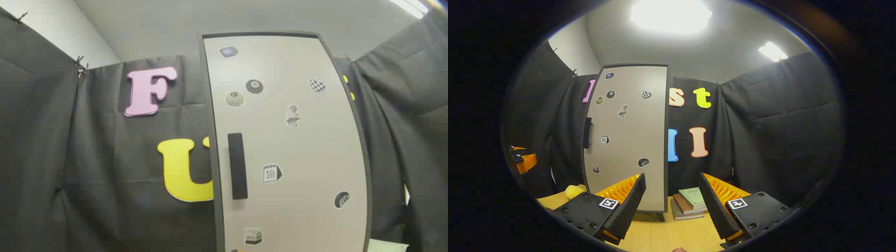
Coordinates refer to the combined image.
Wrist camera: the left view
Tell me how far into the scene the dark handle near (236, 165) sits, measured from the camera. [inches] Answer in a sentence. The camera is separated from the dark handle near (236, 165) by 15.6 inches.
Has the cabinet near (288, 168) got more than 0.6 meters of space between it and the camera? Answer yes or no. no
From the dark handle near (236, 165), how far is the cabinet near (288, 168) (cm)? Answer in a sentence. The vector from the dark handle near (236, 165) to the cabinet near (288, 168) has a length of 11.1 centimeters.
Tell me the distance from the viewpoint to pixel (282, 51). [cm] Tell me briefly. Pixel (282, 51) sits 52.6 centimeters from the camera.
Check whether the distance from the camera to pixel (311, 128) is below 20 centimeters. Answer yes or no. no
